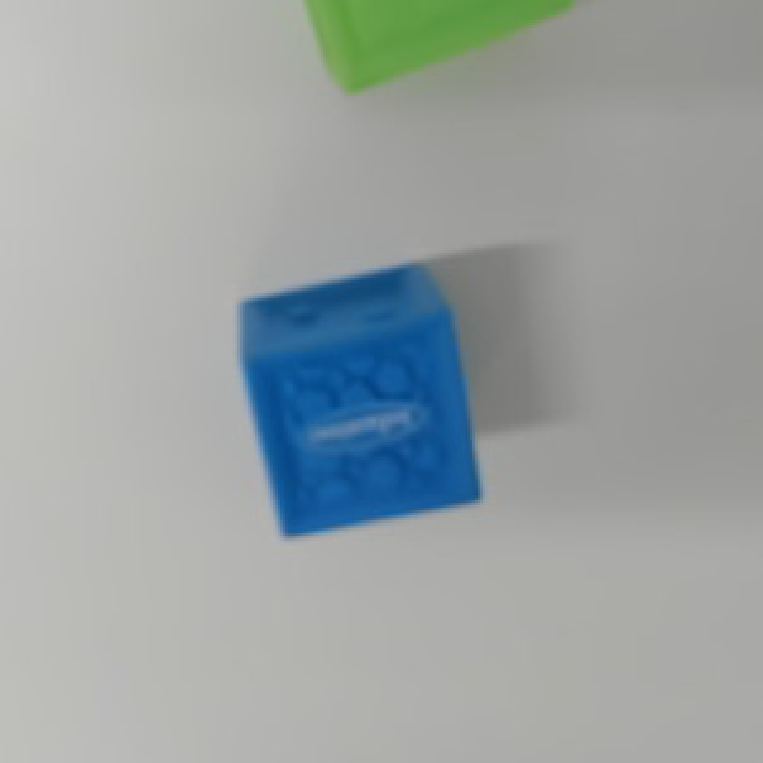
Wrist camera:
the small blue moulded-plastic cube est. width = 5cm
the small blue moulded-plastic cube z-depth = 32cm
